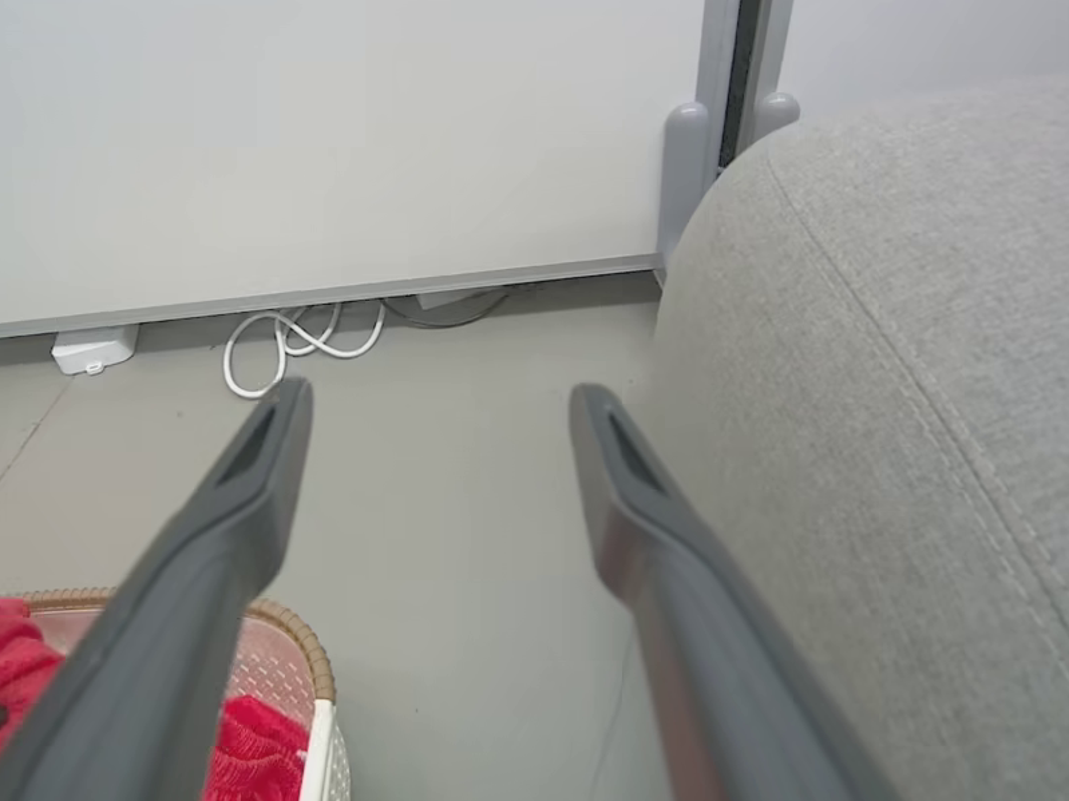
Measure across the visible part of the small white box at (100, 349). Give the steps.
True size ≈ 9.9 cm
Edge pixels: (52, 356), (133, 346)
Size in the image = sqrt((133 - 52)^2 + (356 - 346)^2) = 82 px
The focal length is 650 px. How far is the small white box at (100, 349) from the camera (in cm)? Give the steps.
Depth = focal length * true size / size in the image = 650 * 9.9 / 82 = 78.5 cm
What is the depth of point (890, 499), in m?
0.18
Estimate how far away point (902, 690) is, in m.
0.16
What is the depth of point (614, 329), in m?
0.74
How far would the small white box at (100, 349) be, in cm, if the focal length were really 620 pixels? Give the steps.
Depth = focal length * true size / size in the image = 620 * 9.9 / 82 = 74.9 cm
